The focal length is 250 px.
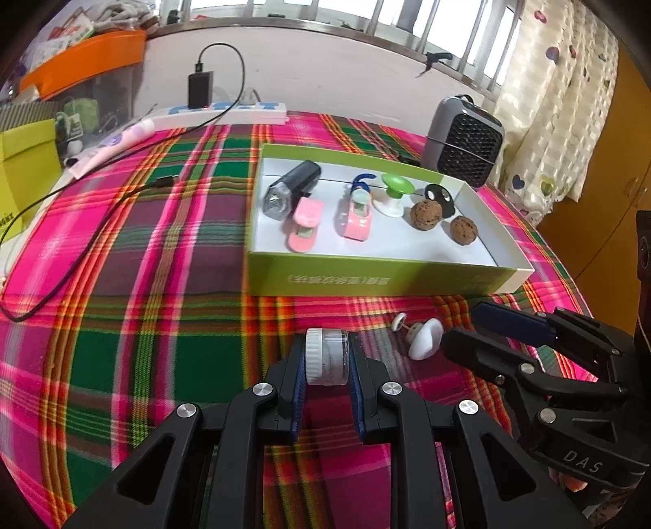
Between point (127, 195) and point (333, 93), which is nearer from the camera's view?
point (127, 195)

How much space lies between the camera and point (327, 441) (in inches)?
3.87

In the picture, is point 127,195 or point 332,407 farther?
point 127,195

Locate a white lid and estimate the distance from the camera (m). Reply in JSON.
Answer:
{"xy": [326, 358], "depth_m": 0.102}

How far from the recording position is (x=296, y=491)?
0.080 m

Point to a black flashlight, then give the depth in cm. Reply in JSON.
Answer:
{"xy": [291, 189], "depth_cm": 17.2}

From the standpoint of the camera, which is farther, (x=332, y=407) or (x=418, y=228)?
(x=418, y=228)

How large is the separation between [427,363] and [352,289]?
6.4 centimetres

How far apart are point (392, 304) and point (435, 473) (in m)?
0.120

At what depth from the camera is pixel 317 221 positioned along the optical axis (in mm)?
156

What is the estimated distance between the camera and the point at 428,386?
12.5 cm

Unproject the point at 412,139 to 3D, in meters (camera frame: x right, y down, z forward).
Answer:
(0.190, -0.301, 0.468)

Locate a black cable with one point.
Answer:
(81, 252)

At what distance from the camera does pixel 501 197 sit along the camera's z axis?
38.8cm

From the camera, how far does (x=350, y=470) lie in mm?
90

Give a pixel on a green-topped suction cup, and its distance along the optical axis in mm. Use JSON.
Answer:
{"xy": [397, 193], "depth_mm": 208}

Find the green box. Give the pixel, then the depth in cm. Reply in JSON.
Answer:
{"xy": [366, 281], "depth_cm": 14.1}

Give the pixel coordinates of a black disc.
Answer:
[440,197]

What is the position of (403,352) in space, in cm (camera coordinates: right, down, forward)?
(4.6, 4.4, 13.7)

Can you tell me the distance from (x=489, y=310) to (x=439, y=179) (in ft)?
0.596

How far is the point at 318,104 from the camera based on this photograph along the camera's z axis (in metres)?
0.475

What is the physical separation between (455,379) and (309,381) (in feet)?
0.301

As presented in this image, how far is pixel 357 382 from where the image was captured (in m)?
0.082
